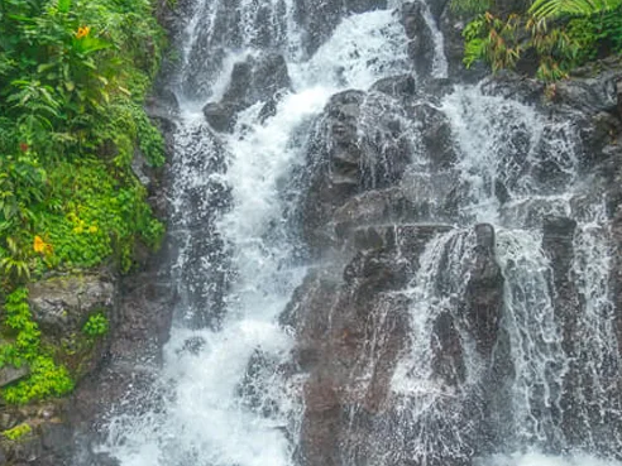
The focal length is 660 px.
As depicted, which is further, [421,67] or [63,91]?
[421,67]

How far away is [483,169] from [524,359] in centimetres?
375

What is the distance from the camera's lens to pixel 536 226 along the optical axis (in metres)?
9.66

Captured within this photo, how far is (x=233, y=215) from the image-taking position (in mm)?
11136

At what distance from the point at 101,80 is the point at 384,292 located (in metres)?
4.93

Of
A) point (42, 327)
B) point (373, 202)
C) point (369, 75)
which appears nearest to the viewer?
point (42, 327)

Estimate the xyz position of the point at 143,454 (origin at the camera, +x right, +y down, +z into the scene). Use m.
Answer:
(-2.11, 2.79, 8.29)

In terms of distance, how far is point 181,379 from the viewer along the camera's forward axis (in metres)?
9.19

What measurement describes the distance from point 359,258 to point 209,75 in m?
7.07

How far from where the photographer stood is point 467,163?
1144 cm

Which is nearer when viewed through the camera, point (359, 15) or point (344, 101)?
point (344, 101)

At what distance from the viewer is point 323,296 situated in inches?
377

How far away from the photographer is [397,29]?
15.1m

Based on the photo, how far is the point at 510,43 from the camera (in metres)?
13.3

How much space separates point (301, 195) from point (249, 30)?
595 cm

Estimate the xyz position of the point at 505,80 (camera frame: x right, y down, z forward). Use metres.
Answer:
(3.70, -2.92, 12.52)

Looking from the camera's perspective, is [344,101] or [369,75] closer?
[344,101]

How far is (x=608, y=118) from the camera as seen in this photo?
36.3 feet

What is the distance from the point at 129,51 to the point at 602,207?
8.52 meters

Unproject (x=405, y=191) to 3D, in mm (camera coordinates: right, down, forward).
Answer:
(1510, -674, 10544)

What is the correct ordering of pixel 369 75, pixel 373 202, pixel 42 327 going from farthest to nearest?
pixel 369 75 > pixel 373 202 > pixel 42 327

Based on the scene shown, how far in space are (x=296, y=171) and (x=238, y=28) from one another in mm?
5519

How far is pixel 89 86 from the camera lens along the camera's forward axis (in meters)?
9.09
